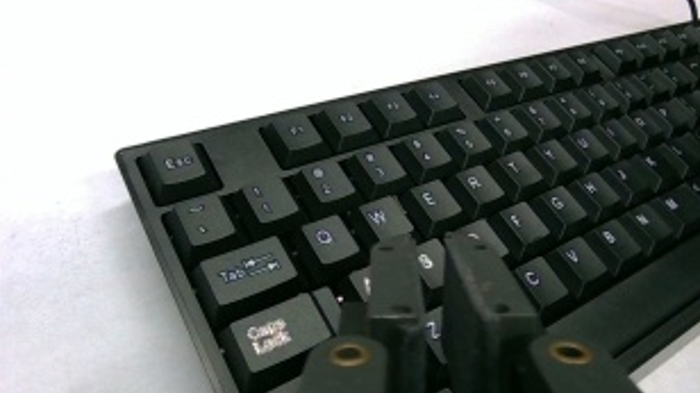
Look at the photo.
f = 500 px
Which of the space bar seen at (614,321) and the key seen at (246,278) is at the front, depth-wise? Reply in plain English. Comparing how far the space bar seen at (614,321) and the key seen at (246,278) are from the camera, the nearer is the key.
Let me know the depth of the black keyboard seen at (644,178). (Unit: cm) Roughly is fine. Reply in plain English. The estimated depth of the black keyboard seen at (644,178) from the camera is 19 cm.
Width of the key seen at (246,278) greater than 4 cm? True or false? false
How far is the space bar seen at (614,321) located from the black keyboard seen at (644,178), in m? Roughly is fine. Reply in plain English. The actual distance between the space bar seen at (614,321) and the black keyboard seen at (644,178) is close to 0.07 m.
